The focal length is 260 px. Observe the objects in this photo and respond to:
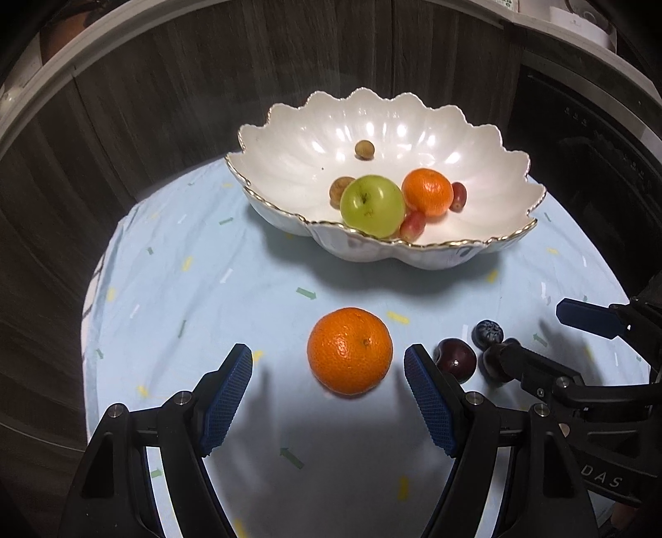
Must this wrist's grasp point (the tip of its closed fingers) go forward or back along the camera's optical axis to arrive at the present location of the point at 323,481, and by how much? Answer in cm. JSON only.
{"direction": "back", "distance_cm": 2.2}

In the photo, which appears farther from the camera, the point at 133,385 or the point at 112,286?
the point at 112,286

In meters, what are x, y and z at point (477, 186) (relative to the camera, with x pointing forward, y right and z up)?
(0.222, 0.159, 0.100)

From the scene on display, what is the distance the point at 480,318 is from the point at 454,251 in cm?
7.5

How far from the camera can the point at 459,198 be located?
20.4cm

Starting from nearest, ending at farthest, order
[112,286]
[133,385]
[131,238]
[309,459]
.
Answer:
[309,459], [133,385], [112,286], [131,238]

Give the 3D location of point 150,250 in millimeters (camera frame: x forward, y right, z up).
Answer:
(216, -183, 32)

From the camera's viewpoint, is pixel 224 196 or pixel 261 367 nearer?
pixel 261 367

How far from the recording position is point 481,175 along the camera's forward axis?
22.3 cm

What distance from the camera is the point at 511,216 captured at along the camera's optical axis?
16.1 centimetres

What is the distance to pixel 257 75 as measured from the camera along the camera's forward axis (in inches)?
12.56

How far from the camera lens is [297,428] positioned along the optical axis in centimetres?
12.7

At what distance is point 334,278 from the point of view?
18.7 centimetres

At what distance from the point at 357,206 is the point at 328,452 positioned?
15.5 cm

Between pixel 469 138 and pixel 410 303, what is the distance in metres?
0.225

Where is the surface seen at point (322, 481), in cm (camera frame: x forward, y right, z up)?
(10.8, -0.3, -11.0)

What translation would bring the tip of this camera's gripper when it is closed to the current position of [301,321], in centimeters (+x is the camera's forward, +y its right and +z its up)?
(3.7, -1.7, 0.8)

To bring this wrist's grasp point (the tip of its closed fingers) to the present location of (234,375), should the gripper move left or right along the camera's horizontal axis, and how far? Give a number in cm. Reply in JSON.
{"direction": "left", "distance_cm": 3.7}

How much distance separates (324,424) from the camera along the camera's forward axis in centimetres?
12.9

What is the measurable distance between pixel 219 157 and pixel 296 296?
396 millimetres

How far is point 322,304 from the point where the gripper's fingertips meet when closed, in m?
0.048

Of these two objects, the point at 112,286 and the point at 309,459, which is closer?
the point at 309,459

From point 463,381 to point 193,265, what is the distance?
0.729ft

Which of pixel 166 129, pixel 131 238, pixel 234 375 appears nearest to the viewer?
pixel 234 375

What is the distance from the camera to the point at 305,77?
0.351 metres

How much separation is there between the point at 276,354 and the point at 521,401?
0.170 m

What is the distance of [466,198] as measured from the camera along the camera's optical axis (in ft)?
0.684
